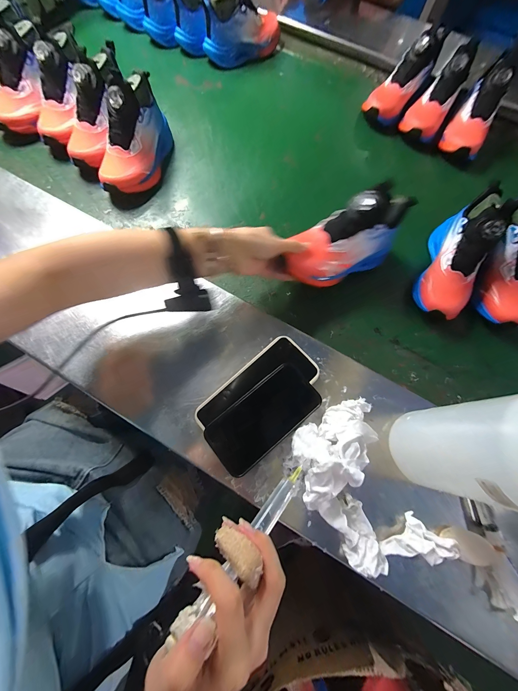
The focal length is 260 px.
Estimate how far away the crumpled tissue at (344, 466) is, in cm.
30.4
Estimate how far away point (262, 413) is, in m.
0.333
